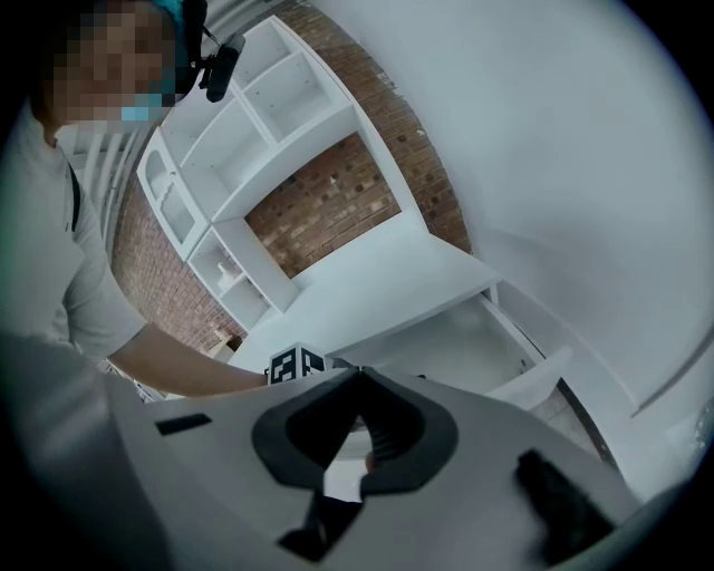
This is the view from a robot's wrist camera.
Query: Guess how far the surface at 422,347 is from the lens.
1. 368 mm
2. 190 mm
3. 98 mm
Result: 1
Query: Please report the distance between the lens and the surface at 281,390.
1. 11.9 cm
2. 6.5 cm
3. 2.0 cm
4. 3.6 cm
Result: 2
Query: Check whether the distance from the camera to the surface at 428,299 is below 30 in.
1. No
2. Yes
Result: 2
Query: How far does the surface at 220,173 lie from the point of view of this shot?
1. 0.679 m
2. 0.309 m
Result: 1
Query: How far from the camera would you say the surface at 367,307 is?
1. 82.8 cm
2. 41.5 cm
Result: 2
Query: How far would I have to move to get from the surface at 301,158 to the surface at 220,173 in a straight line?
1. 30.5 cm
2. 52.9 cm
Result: 2
